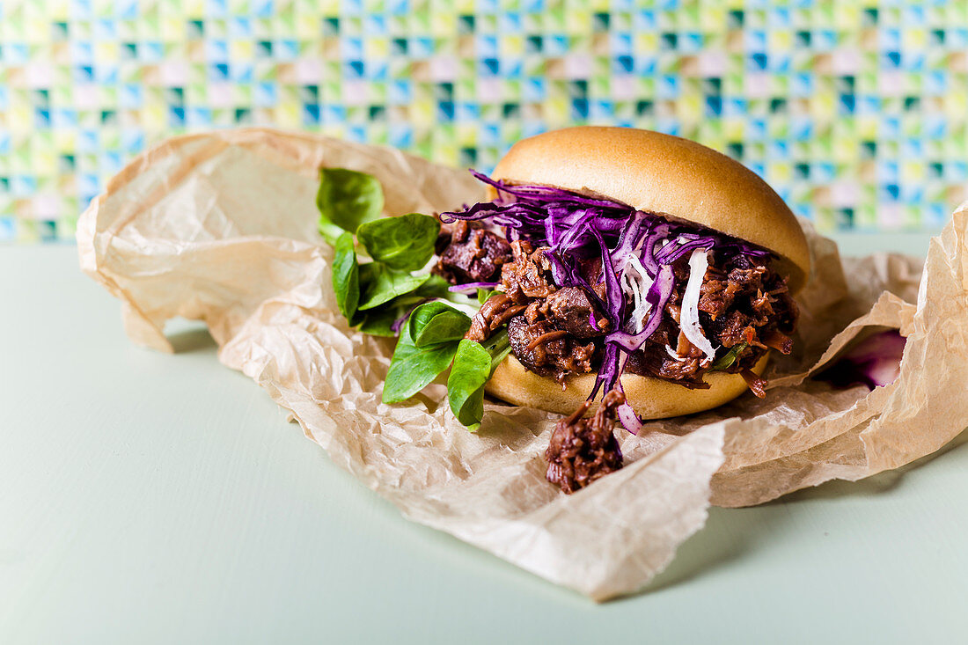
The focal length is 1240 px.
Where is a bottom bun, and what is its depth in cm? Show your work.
Location: (632, 384)
Edges: (485, 388), (743, 392)
Apparent size = √((743 - 485)² + (392 - 388)²) = 258 px
Real size ≈ 8.6 cm
Depth = focal length × real size / apparent size = 1240 × 8.6 / 258 = 41.3 cm
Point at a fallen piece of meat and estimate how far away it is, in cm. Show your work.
Location: (584, 445)
Edges: (560, 487), (619, 392)
Apparent size = √((619 - 560)² + (487 - 392)²) = 112 px
Real size ≈ 3.4 cm
Depth = focal length × real size / apparent size = 1240 × 3.4 / 112 = 37.6 cm
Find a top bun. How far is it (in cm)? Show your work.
Location: (663, 184)
Edges: (515, 143), (803, 230)
Apparent size = √((803 - 515)² + (230 - 143)²) = 301 px
Real size ≈ 10.1 cm
Depth = focal length × real size / apparent size = 1240 × 10.1 / 301 = 41.6 cm
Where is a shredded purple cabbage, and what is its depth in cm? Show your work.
Location: (615, 249)
Edges: (473, 171), (667, 298)
Apparent size = √((667 - 473)² + (298 - 171)²) = 232 px
Real size ≈ 7.8 cm
Depth = focal length × real size / apparent size = 1240 × 7.8 / 232 = 41.7 cm
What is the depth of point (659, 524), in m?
0.338
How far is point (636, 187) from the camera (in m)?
0.410
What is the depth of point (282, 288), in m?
0.498
